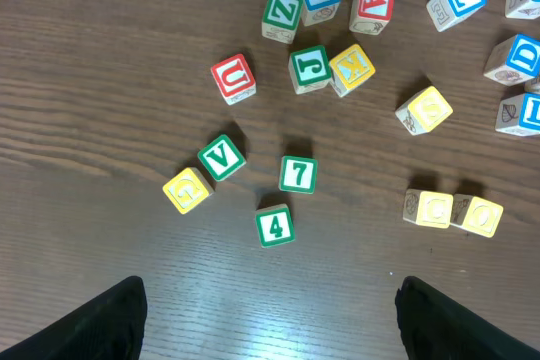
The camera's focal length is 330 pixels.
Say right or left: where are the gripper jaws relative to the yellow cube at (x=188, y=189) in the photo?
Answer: right
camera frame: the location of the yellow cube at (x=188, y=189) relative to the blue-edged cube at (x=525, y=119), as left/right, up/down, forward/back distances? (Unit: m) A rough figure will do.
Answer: left: 0.29, down: 0.06 and back: 0.00
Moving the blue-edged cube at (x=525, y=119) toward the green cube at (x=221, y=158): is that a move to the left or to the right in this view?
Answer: left
